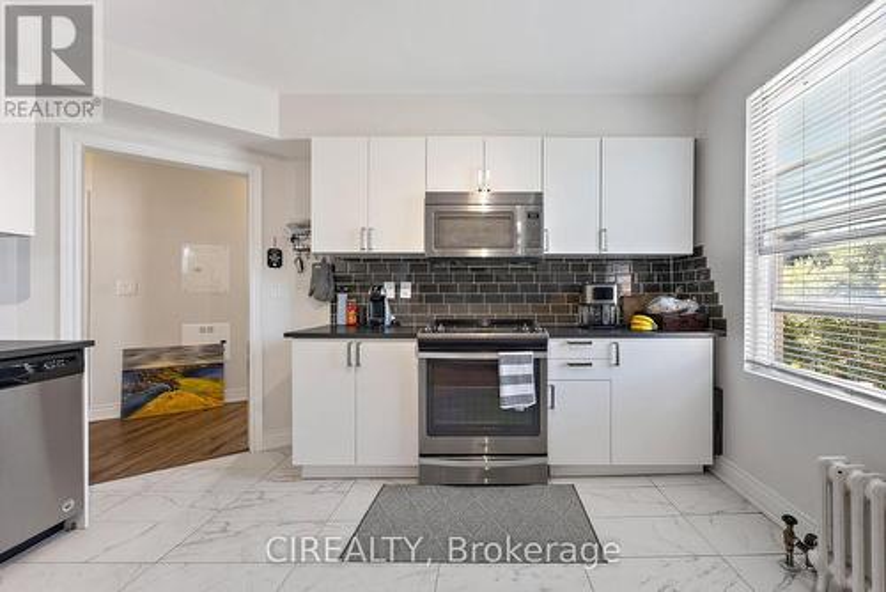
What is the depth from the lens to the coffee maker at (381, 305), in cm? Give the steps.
Opposite edges: (381, 285), (380, 326)
True size parallel to the image plane: about 29.9 cm
Apparent size = sqrt((381 - 380)^2 + (326 - 285)^2) = 41 px
Focal length: about 430 px
Depth = focal length * true size / apparent size = 430 * 29.9 / 41 = 313.6 cm
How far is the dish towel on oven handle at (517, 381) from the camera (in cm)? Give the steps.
Opposite edges: (516, 352), (518, 411)
True size parallel to the image plane: about 34.4 cm
Apparent size = sqrt((518 - 516)^2 + (411 - 352)^2) = 59 px
Depth = focal length * true size / apparent size = 430 * 34.4 / 59 = 250.7 cm
